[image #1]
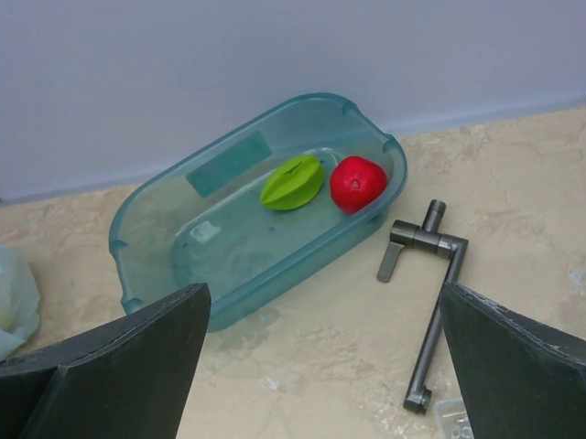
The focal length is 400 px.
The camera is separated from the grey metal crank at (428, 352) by 374 millimetres.
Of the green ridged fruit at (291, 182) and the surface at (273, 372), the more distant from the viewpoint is the green ridged fruit at (291, 182).
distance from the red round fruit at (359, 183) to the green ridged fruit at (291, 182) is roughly 110 millimetres
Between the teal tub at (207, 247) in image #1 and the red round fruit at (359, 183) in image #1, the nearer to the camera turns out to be the red round fruit.
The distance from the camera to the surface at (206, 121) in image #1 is 636 millimetres.
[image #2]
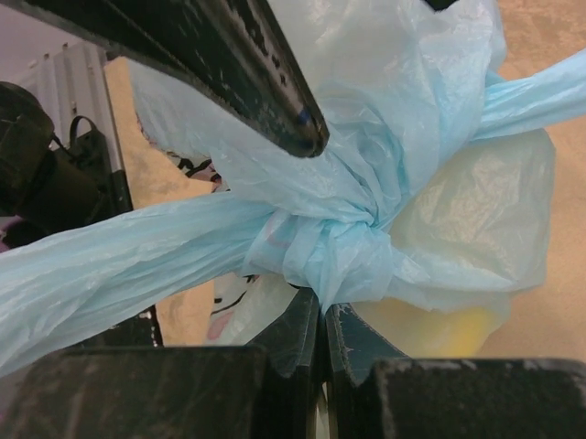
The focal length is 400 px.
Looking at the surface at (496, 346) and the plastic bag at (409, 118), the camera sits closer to the plastic bag at (409, 118).
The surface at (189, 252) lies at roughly 131 millimetres from the camera.
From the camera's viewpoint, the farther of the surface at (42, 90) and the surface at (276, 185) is the surface at (42, 90).
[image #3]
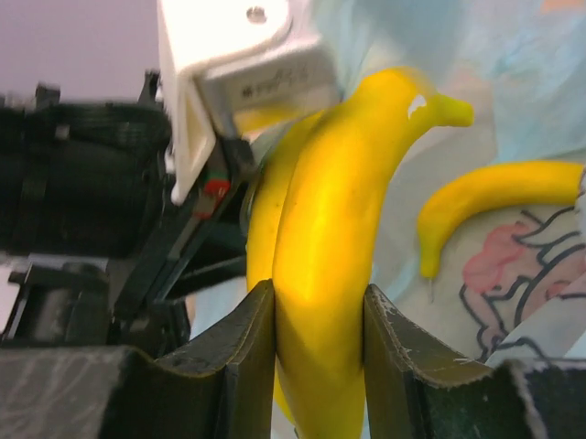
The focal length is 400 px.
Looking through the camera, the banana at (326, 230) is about 121 millimetres away.
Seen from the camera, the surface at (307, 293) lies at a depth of 118 millimetres.
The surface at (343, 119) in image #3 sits 132 millimetres from the camera.
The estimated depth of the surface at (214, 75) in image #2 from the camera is 74 millimetres.
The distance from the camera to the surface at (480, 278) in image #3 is 301 millimetres.
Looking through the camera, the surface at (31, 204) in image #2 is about 347 millimetres away.
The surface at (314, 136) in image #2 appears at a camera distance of 79 millimetres.
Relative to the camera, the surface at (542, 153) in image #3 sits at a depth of 308 millimetres.
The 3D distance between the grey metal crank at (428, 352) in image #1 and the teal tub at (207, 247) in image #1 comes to 336 millimetres.
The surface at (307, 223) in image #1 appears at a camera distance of 544 millimetres.
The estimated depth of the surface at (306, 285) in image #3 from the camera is 119 millimetres.
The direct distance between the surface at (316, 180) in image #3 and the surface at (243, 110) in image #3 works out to 30 millimetres.
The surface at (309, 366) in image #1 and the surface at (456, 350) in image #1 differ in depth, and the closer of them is the surface at (456, 350) in image #1.
